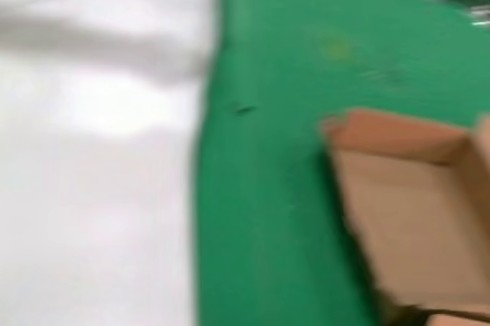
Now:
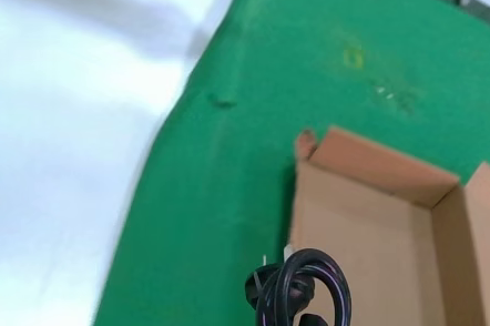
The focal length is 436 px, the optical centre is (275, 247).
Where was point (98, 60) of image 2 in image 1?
[122, 94]
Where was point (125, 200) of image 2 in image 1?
[189, 209]
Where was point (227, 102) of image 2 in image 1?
[246, 108]
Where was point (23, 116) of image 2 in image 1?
[76, 155]
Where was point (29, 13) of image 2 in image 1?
[49, 66]
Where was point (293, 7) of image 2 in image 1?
[271, 16]
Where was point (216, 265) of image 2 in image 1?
[287, 249]
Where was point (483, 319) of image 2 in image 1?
out of view
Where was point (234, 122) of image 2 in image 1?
[258, 124]
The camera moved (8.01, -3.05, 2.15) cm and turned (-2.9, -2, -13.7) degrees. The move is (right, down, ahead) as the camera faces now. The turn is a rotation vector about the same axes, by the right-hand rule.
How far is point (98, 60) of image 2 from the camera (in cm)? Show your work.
Same point in image 1: (122, 94)
Lens distortion: small
With the camera's turn undone = (122, 94) rotated by (2.9, 2, 13.7) degrees = (179, 40)
Parallax in x = 179 - 98 = 81 px
Pixels from centre = 179 - 275 = -96 px
Depth = (focal length * move right - pixels from centre * move ahead) / parallax = (436 * 8.01 - (-96) * 2.15) / 81 = (3492.36 - (-206.4)) / 81 = 3698.76 / 81 = 45.7 cm
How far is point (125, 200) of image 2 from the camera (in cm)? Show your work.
Same point in image 1: (189, 209)
Lens distortion: small
With the camera's turn undone = (189, 209) rotated by (2.9, 2, 13.7) degrees = (218, 170)
Parallax in x = 218 - 125 = 93 px
Pixels from centre = 218 - 275 = -57 px
Depth = (focal length * move right - pixels from centre * move ahead) / parallax = (436 * 8.01 - (-57) * 2.15) / 93 = (3492.36 - (-122.55)) / 93 = 3614.91 / 93 = 38.9 cm
